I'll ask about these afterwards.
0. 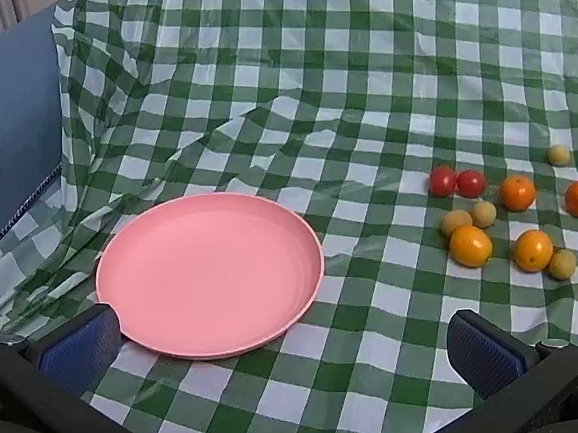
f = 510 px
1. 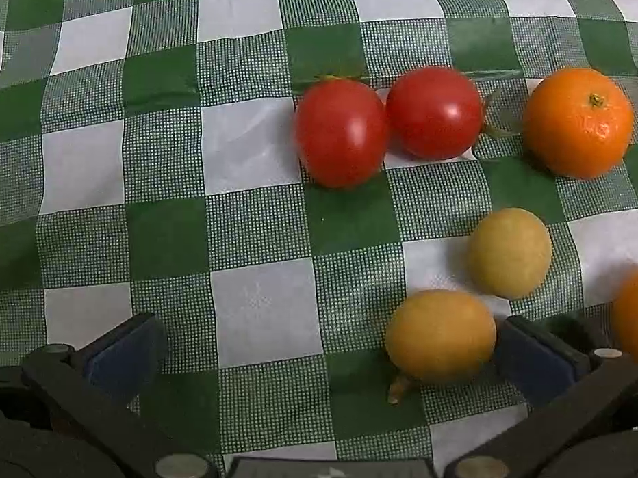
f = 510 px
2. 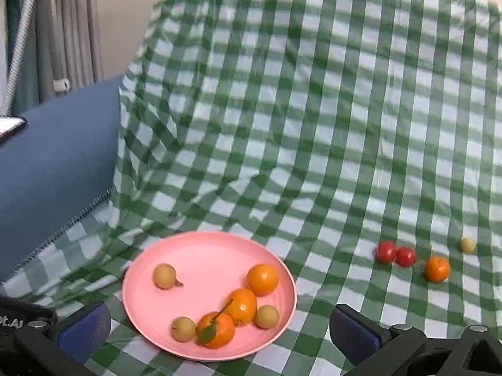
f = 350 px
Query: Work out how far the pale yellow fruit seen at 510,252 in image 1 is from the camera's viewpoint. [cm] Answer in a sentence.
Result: The camera is 14.0 cm from the pale yellow fruit seen at 510,252 in image 1.
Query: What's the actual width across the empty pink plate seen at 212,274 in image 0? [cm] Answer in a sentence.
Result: I'd put it at 19.8 cm.
